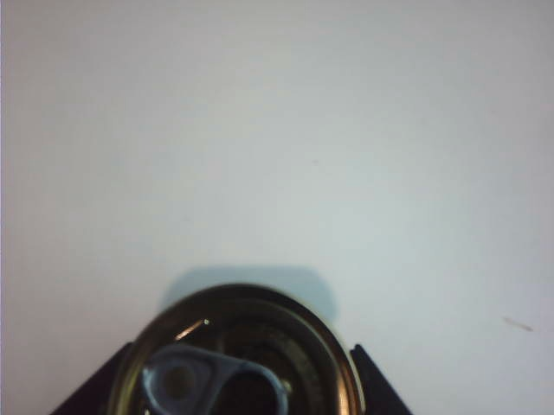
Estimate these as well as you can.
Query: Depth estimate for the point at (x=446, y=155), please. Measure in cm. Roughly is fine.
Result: 25
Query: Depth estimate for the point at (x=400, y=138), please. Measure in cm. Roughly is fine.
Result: 26
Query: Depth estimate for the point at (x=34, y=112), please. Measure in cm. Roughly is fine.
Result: 26
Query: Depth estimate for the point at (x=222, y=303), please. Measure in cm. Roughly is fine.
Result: 9
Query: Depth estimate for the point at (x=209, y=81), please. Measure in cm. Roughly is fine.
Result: 28
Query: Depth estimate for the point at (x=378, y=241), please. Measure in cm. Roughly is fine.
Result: 22
